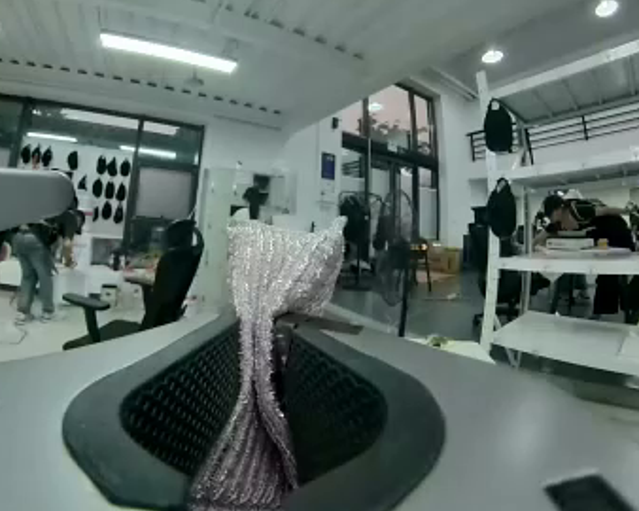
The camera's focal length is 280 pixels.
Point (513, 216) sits 1.25 metres from the camera.
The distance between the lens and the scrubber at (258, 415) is 0.11 metres.
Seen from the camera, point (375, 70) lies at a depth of 2.49 metres.
